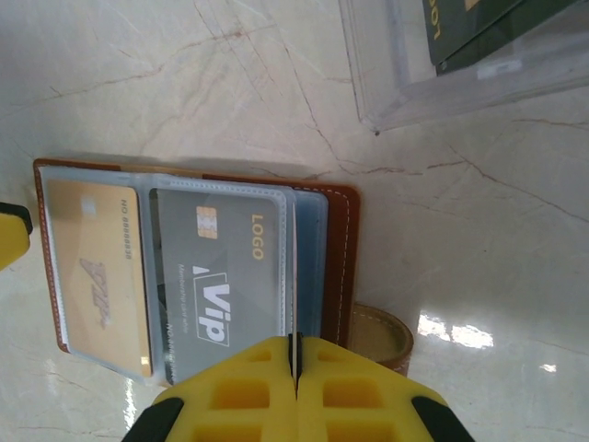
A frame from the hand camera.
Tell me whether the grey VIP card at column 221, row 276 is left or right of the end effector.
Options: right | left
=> left
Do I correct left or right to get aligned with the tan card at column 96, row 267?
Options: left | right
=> left
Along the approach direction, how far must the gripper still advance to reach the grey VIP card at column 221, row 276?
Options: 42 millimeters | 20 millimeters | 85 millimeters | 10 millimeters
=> 42 millimeters
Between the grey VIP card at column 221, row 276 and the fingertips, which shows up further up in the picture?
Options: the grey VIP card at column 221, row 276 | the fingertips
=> the grey VIP card at column 221, row 276
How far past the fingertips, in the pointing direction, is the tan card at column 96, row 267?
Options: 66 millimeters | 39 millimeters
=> 66 millimeters
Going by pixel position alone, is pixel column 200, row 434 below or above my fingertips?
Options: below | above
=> below
